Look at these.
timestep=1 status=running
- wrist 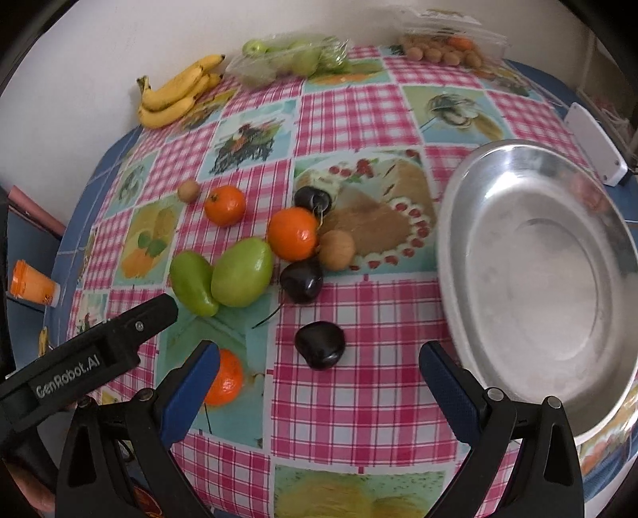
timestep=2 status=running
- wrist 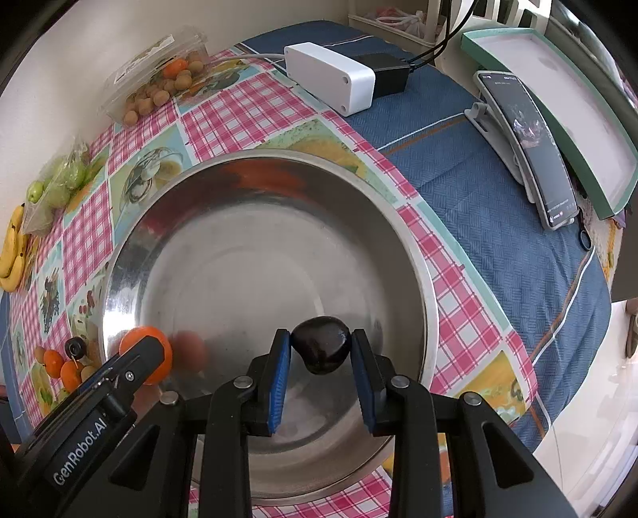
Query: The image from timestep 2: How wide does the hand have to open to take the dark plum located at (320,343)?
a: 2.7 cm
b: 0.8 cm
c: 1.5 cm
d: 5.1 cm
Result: a
